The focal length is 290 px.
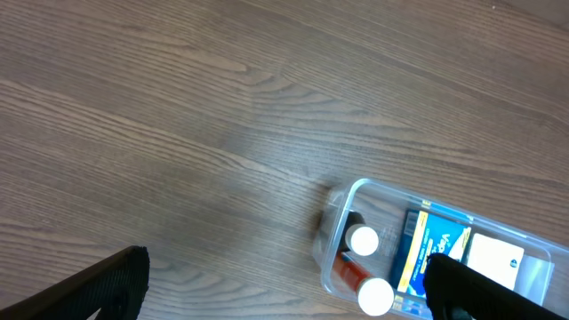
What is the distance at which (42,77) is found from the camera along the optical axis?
14.16 inches

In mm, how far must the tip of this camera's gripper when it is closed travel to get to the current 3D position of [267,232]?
305

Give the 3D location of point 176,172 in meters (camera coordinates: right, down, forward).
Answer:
(-0.144, 0.014, 0.379)

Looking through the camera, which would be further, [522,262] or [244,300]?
[522,262]

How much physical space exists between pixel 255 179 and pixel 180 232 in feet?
0.394

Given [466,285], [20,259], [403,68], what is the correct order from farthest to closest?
[403,68] → [20,259] → [466,285]

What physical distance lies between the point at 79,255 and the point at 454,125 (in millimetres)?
555

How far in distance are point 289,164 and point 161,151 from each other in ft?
0.560

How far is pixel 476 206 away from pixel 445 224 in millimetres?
92

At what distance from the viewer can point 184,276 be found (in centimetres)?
37.4

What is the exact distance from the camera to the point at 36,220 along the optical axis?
0.351 meters

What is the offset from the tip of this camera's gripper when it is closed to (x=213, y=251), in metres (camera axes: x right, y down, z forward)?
(-0.095, 0.085, 0.286)

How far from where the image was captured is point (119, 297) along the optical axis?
80mm

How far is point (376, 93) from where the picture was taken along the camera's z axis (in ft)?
1.406

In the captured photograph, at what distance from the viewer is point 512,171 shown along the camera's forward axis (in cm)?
45.8

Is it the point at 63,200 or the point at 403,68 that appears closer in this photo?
the point at 63,200

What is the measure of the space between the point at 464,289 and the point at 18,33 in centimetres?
51.3

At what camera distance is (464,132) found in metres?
0.448

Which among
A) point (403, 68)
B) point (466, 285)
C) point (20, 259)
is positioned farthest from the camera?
point (403, 68)

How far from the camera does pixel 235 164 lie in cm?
39.1

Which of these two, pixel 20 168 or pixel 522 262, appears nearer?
pixel 20 168

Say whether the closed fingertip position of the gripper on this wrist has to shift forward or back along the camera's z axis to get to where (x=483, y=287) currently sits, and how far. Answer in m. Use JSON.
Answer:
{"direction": "back", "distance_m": 0.026}

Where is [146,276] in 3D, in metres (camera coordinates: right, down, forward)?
(-0.047, 0.039, 0.096)

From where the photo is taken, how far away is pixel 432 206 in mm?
369

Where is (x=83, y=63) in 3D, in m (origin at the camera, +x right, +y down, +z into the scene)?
(-0.261, -0.126, 0.368)

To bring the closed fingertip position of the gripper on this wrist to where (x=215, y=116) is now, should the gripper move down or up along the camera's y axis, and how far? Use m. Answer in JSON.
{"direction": "up", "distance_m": 0.093}

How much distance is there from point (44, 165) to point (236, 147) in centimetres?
23.9
